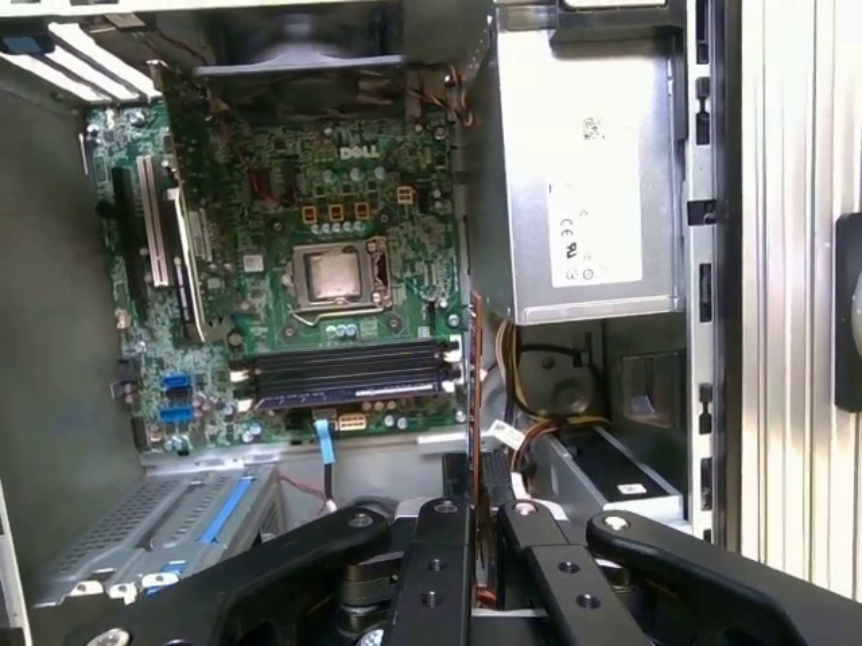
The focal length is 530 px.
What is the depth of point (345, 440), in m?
0.408
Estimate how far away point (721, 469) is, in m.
0.250
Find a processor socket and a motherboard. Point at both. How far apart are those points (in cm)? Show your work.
Processor socket: at (340, 276), depth ≈ 37.3 cm
Motherboard: at (286, 268), depth ≈ 37.3 cm
Gap in the image plane ≈ 3.8 cm
Depth gap = 37.3 - 37.3 = 0.0 cm
Straight-line distance = √(gap in the image plane² + depth gap²) = √(3.8² + 0.0²) = 3.8 cm
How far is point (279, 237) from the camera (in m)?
0.373
